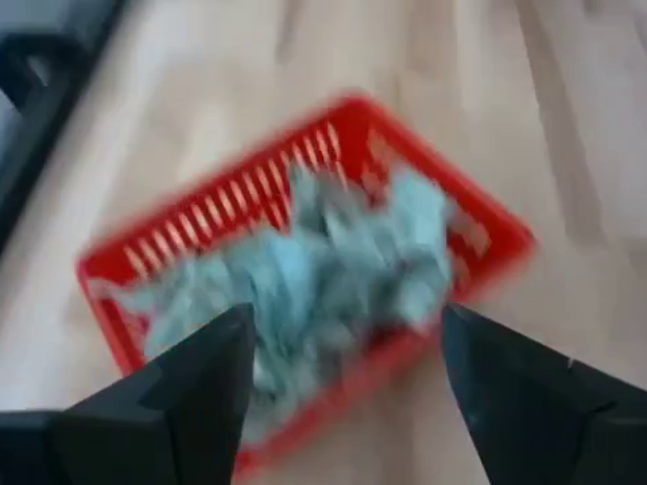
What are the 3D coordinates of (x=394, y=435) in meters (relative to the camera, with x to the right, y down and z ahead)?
(0.030, 0.082, 0.185)

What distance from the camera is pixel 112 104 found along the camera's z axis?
0.310 metres

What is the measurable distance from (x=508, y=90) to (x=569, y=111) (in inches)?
1.47

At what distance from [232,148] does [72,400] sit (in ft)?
0.546

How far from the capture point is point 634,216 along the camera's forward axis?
0.741ft

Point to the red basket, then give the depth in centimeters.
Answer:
(508,249), 16.8 centimeters

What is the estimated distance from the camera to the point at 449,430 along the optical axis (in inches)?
7.25

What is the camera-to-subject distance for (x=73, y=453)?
0.121 feet

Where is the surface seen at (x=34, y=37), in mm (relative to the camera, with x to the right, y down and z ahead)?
(-207, -147, 303)

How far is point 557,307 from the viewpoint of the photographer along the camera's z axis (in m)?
0.206

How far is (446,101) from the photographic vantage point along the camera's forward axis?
0.913ft

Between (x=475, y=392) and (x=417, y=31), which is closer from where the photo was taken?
(x=475, y=392)

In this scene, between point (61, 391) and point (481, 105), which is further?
point (481, 105)

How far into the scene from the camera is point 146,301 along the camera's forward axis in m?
0.169

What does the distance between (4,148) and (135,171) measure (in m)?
0.088

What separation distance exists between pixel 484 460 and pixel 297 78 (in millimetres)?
272

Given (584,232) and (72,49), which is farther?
(72,49)

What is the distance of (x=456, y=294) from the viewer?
15.8cm
